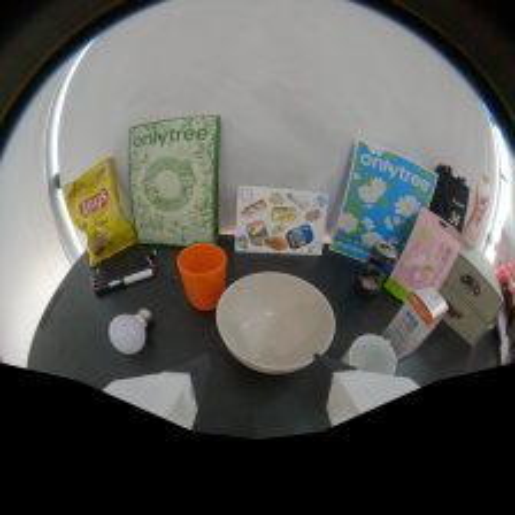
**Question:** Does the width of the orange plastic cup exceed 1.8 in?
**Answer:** Yes.

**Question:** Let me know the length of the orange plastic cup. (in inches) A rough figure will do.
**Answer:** 4

